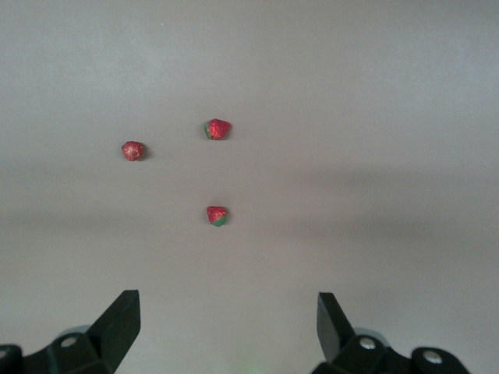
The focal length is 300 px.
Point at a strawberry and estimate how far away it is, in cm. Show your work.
Location: (133, 150)
Edges: (122, 151), (144, 151)
Apparent span = 144 - 122 = 22 px
Real span ≈ 3.4 cm
Depth = focal length × real span / apparent span = 300 × 3.4 / 22 = 46.4 cm
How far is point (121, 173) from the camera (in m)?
0.509
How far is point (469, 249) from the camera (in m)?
0.540
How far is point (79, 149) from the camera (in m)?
0.498
